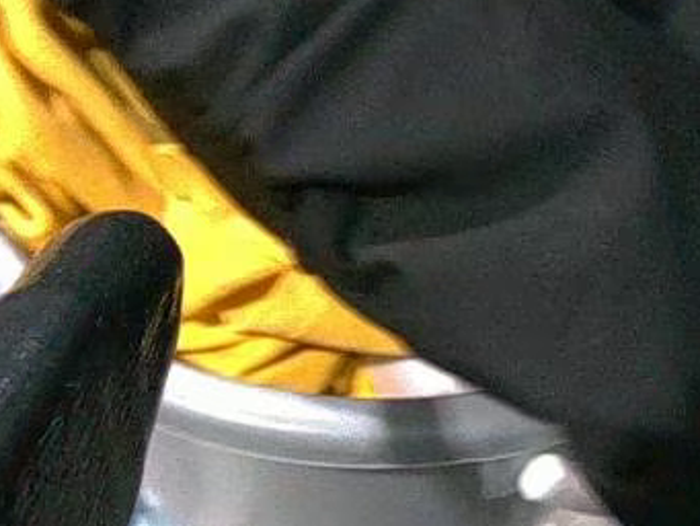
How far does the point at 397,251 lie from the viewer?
0.21 meters

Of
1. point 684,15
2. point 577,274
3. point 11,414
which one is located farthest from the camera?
point 684,15

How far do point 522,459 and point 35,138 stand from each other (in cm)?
17.1

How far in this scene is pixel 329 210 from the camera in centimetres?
21.7

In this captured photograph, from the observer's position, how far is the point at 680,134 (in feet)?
0.72

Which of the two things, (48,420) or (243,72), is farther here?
(243,72)

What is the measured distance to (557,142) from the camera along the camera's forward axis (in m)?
0.21

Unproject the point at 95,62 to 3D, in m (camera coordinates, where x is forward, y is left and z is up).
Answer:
(0.257, 0.078, 0.062)

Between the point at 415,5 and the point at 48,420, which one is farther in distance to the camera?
the point at 415,5

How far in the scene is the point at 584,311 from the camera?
0.649ft

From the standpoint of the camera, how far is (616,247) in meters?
0.20

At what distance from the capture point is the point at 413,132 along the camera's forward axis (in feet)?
0.69

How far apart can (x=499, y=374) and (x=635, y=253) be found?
0.04m

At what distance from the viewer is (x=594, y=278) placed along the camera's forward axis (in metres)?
0.20

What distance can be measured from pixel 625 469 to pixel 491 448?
4.1 cm

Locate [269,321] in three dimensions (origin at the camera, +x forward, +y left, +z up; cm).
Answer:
(24.2, 2.3, -1.7)
